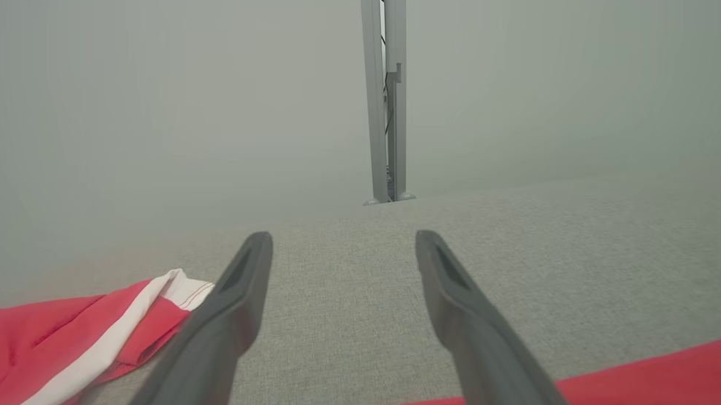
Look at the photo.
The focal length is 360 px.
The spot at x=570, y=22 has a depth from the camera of 64 cm.
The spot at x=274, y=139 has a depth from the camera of 66 cm.
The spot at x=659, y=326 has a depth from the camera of 24 cm.
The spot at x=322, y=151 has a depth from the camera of 68 cm.
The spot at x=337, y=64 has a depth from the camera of 62 cm.
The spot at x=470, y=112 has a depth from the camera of 70 cm.
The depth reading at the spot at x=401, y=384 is 21 cm.
